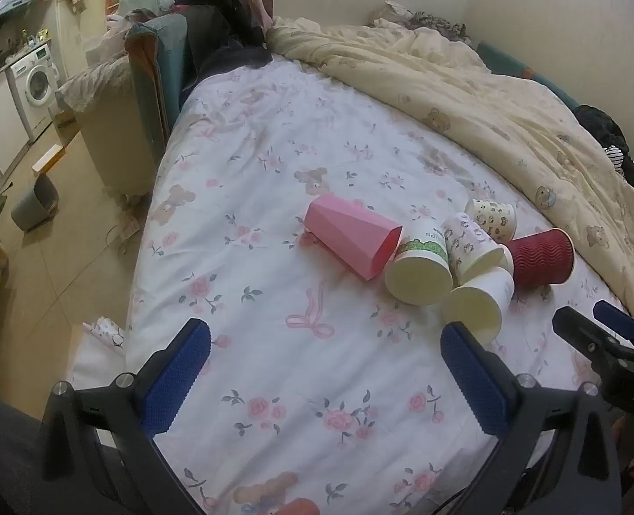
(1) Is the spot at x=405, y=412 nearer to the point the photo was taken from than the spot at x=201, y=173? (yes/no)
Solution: Yes.
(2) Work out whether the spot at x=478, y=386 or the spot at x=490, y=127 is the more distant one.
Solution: The spot at x=490, y=127.
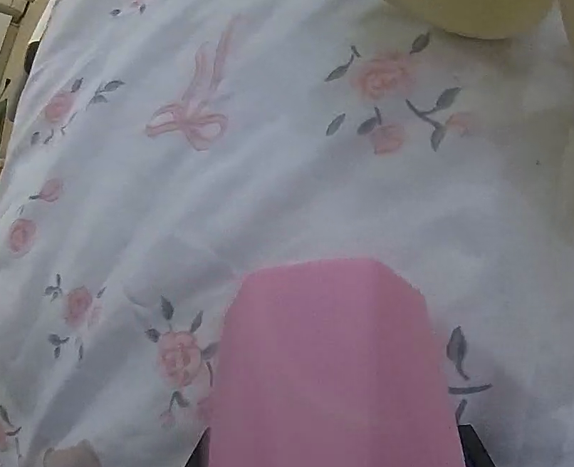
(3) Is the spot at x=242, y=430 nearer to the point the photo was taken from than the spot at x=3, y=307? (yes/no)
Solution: Yes.
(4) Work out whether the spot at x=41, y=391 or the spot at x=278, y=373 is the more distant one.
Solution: The spot at x=41, y=391.
